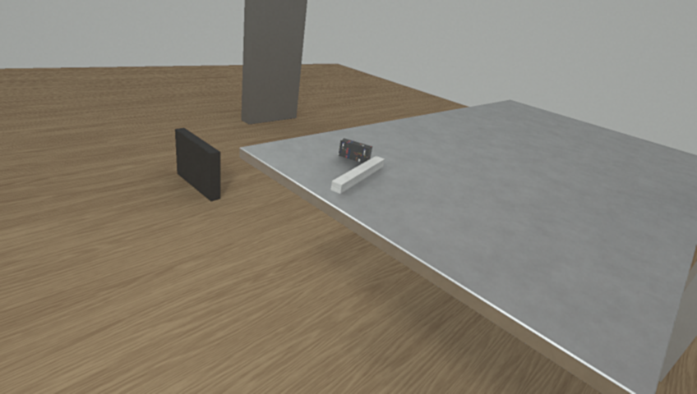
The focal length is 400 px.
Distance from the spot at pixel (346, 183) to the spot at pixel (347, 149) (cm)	19.5
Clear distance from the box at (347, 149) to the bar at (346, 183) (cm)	1.3
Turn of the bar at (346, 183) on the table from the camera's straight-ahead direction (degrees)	26
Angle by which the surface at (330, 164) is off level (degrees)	0
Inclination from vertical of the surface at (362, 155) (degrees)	0
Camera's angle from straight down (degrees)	63
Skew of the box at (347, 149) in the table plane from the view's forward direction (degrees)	71
